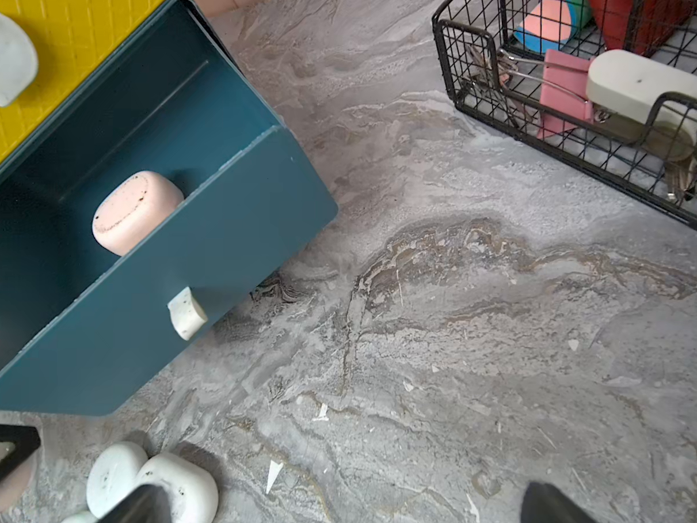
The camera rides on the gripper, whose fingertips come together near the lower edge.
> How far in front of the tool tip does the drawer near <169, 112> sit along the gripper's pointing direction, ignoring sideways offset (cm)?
Something like 27.0 cm.
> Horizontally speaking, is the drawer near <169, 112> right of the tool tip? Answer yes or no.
No.
